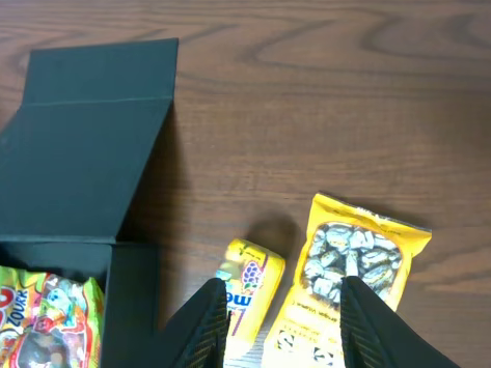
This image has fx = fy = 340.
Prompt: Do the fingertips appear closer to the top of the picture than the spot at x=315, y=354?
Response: Yes

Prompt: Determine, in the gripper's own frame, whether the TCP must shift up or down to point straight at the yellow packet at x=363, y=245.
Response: Down

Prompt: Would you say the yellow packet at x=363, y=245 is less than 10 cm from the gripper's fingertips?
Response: No

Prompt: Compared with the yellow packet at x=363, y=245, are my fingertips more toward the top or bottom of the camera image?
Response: Bottom

